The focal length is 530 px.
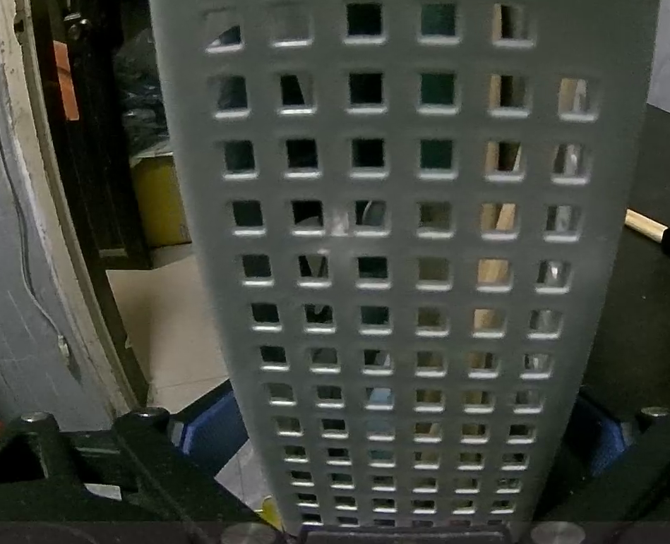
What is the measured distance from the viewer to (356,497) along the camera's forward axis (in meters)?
0.12

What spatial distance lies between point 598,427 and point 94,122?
5.448 ft

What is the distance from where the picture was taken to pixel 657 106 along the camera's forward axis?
0.53m

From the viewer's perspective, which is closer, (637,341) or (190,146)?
(190,146)

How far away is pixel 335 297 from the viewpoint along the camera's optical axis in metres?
0.09

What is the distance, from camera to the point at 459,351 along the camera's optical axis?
0.09 m

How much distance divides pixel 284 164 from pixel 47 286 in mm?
985

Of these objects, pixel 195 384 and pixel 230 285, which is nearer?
pixel 230 285

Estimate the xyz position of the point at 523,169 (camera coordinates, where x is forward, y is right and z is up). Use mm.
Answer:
(69, 26, 14)

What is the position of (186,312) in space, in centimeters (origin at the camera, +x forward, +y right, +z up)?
(150.0, -43.6, -12.0)

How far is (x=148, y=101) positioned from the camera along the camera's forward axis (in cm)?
159.7

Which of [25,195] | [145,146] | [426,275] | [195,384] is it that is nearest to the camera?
[426,275]

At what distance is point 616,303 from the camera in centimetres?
22.0

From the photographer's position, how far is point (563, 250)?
2.94 inches

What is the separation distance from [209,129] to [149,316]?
5.032ft

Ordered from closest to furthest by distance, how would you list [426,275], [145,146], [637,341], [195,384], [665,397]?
[426,275], [665,397], [637,341], [195,384], [145,146]

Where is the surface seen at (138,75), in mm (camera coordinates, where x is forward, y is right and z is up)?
(1608, -682, 650)

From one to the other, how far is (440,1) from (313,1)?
16 millimetres

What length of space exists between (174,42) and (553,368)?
0.268 feet

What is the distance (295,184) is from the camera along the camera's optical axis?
0.07 meters

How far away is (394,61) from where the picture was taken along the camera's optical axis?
2.51 inches

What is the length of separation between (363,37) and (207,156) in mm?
29
